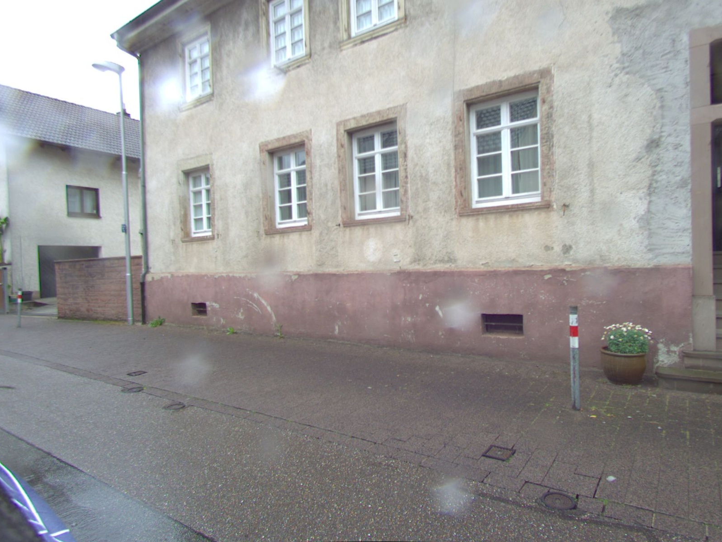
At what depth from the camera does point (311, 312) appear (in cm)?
801

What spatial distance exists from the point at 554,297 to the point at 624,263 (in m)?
0.87

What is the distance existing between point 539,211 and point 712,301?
2061mm

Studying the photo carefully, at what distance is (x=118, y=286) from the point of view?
12.3 metres

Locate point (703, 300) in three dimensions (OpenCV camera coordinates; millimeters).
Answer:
(3651, 307, 4647)

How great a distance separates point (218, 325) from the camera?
966cm

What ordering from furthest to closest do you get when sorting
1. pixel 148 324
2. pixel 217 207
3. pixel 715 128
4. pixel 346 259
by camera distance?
pixel 148 324 → pixel 217 207 → pixel 346 259 → pixel 715 128

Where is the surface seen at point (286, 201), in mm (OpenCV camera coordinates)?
(-1500, -1369, 9180)

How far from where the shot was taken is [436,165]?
6.51 metres

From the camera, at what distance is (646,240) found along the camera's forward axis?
4.95 metres

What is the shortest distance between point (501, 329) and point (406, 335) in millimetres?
1430

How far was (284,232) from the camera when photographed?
8472 millimetres

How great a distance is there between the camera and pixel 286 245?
8460mm

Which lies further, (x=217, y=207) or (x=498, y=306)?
(x=217, y=207)

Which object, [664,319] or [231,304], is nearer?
[664,319]

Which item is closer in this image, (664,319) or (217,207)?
(664,319)

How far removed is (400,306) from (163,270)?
6821mm

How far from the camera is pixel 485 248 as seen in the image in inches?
240

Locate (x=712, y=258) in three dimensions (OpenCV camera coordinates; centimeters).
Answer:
(373, -13, 463)

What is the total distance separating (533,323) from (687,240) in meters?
1.89

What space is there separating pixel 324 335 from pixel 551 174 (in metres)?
4.47

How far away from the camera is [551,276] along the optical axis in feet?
18.1

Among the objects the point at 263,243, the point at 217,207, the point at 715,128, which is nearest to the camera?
the point at 715,128
